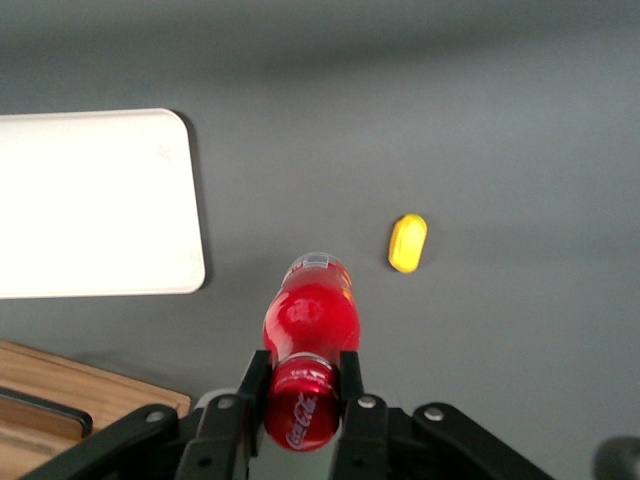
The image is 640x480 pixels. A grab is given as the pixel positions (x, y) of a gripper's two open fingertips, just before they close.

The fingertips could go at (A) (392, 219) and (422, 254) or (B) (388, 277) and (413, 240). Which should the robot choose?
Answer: A

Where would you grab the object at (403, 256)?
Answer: [[380, 235], [428, 245]]

